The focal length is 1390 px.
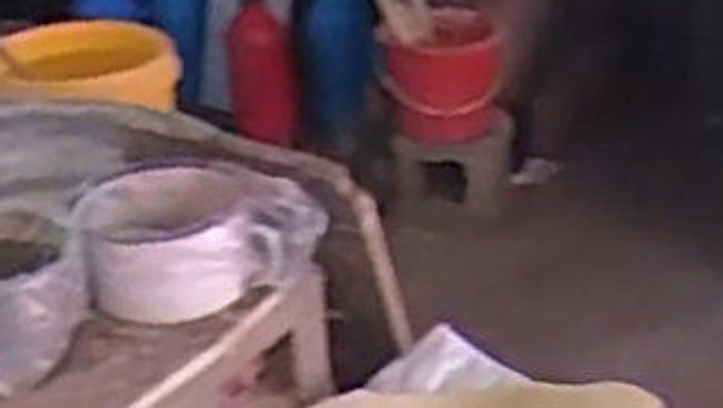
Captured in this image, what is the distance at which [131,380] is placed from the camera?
1117 millimetres

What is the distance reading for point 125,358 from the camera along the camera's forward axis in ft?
3.77

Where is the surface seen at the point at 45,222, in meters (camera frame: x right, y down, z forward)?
(-0.248, 0.016, 1.146)

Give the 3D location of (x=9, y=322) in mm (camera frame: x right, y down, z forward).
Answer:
(-256, 88, 1060)

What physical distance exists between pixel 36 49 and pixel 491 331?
3.678 feet

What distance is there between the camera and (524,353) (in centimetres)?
268.8

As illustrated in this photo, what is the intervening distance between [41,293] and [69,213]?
13.1 cm

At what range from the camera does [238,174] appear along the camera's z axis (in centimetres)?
124.1

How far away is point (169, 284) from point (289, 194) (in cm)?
12.7

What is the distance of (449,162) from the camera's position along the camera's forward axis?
2.78 meters

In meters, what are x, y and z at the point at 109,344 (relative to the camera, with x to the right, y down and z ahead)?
(-0.204, 0.116, 1.168)

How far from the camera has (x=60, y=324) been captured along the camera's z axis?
3.525 feet

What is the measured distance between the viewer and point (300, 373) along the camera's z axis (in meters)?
1.33

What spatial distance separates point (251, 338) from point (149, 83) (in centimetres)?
91.4

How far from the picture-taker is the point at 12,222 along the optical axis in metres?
1.16

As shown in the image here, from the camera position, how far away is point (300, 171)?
123.5 cm
